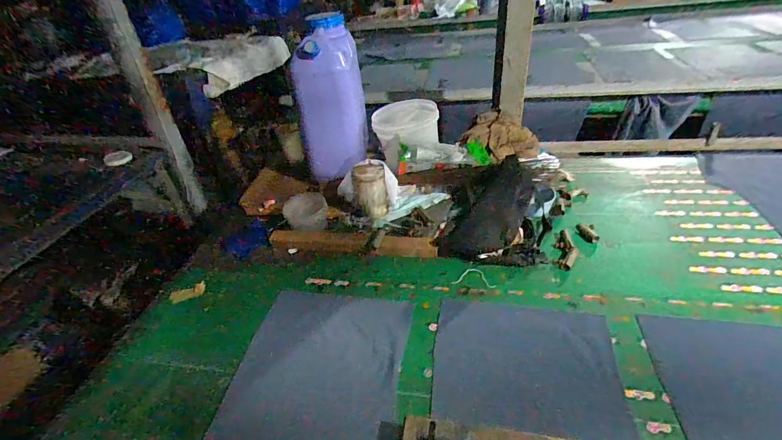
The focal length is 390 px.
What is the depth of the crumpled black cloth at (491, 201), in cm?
97.0
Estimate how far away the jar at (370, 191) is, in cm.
102.2
